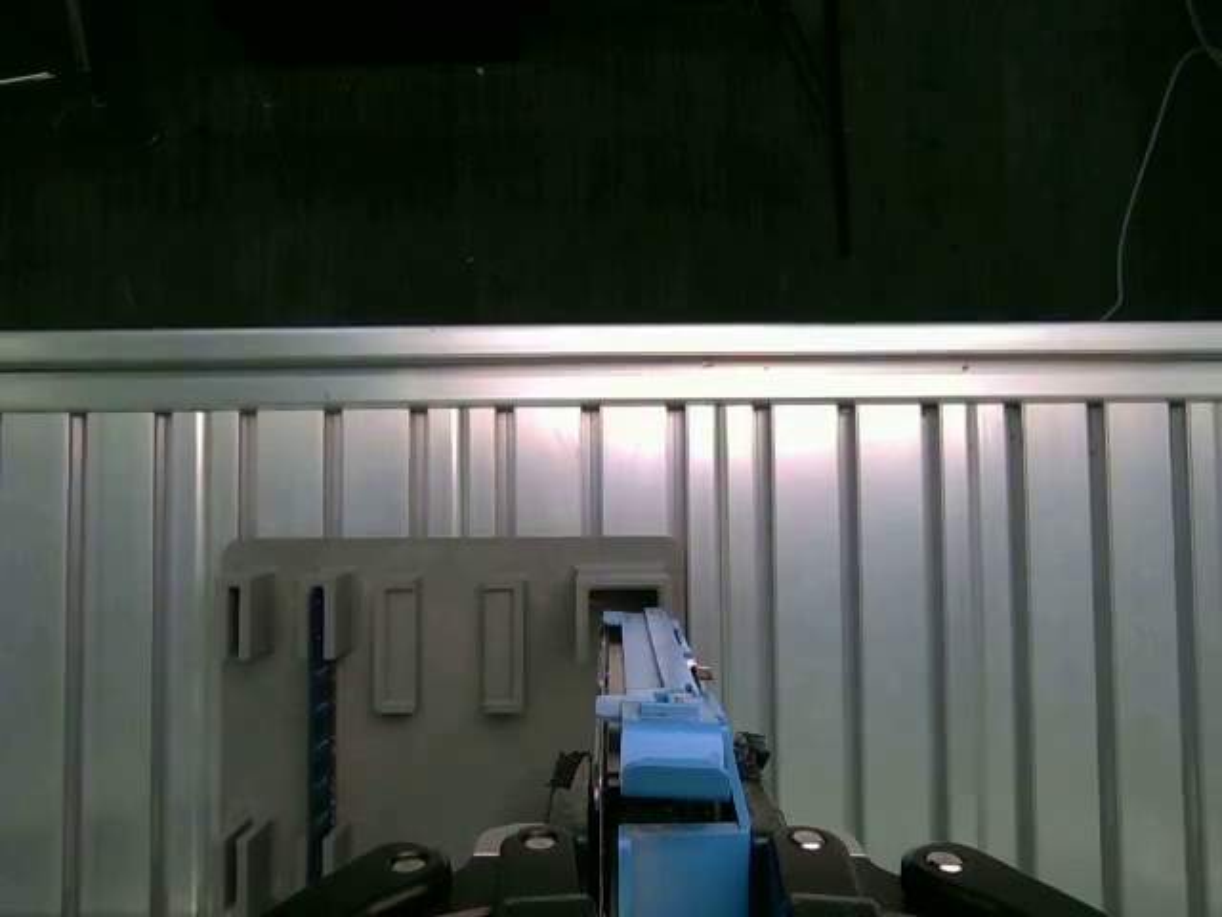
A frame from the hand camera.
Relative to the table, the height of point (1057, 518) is 0.0 cm.
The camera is 34.7 cm above the table.
